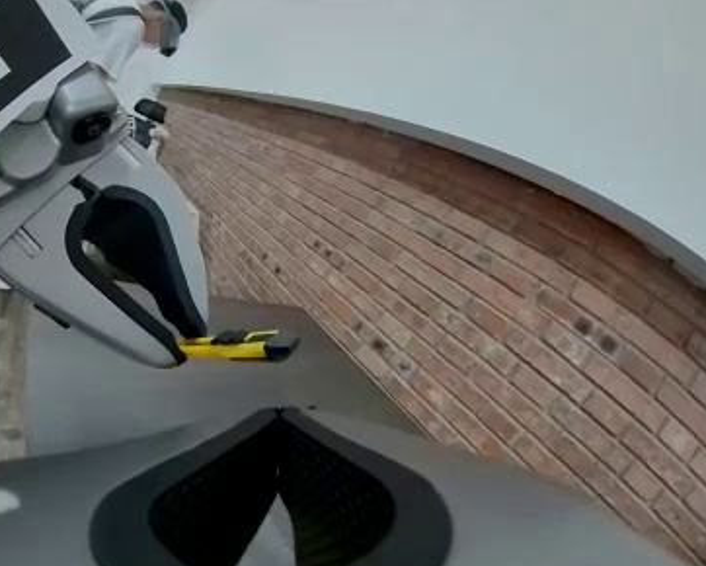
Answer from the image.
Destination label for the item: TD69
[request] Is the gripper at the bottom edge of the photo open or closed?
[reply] The gripper appears closed, as its fingertips meet.
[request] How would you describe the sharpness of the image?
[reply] The image is somewhat soft, with limited fine detail.
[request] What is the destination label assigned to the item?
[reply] TD69
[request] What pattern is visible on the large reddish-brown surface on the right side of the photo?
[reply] It shows rows of rectangular bricks separated by joint lines.
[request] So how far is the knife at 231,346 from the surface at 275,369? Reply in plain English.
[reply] Roughly 54.5 cm in a straight line.
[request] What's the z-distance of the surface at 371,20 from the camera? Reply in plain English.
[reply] About 89.9 cm from the camera.
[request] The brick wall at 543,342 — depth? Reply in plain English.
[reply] 66.8 cm.
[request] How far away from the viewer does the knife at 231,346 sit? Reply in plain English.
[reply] That's 12.0 cm.
